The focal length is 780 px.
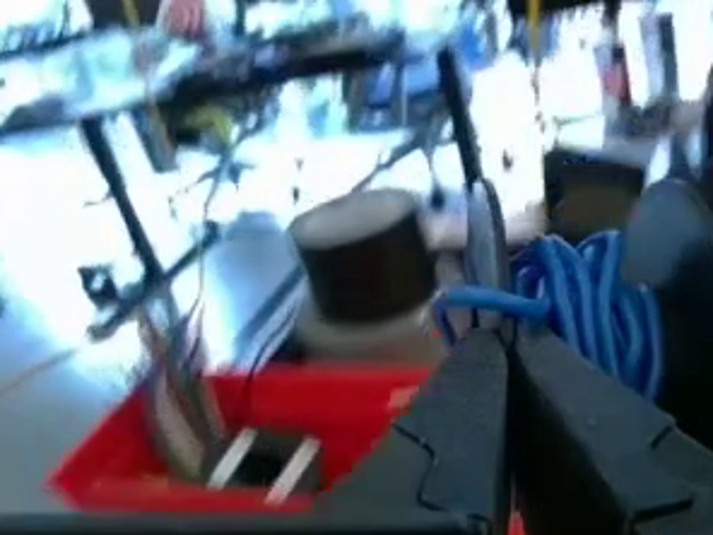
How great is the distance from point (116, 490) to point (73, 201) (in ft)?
12.87

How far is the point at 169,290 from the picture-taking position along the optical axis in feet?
9.88

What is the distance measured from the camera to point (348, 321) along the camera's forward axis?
59.6 cm

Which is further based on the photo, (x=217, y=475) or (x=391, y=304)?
(x=391, y=304)

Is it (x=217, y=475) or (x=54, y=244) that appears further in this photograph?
(x=54, y=244)

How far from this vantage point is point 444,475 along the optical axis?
0.07 m

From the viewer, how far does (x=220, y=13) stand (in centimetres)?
324.4

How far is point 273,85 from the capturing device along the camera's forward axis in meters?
2.15

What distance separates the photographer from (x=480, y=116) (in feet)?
7.35

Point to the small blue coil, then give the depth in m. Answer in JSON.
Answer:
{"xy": [593, 304], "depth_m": 0.124}

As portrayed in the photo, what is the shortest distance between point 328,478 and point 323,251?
0.17 metres

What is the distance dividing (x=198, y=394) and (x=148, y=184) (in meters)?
3.27

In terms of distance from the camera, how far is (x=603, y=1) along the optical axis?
0.92m

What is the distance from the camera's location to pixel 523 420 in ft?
0.28

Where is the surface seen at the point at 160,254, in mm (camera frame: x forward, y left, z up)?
(3245, 792, 56)

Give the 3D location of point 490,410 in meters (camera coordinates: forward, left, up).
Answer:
(0.077, -0.013, -0.014)

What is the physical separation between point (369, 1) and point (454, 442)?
2.29m

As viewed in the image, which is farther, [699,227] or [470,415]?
[699,227]
